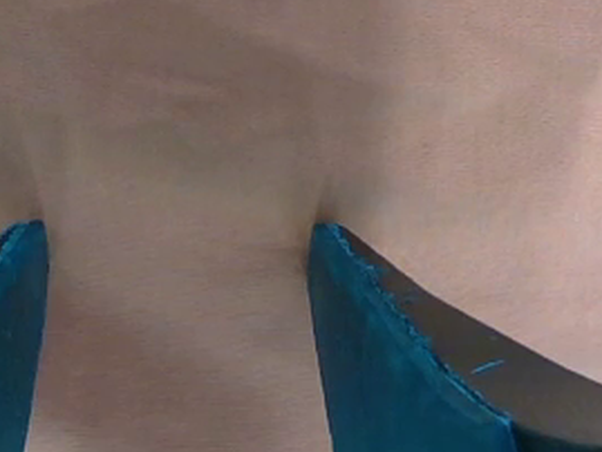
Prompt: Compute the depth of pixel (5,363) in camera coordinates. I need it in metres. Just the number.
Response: 0.114

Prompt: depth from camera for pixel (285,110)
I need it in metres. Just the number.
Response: 0.142

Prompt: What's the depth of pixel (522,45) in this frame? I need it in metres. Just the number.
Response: 0.141

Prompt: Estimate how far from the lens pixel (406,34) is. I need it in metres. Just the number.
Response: 0.138

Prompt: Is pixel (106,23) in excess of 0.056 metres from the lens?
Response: Yes

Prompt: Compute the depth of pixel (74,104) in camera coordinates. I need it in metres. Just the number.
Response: 0.139

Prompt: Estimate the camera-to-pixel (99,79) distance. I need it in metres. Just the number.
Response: 0.137

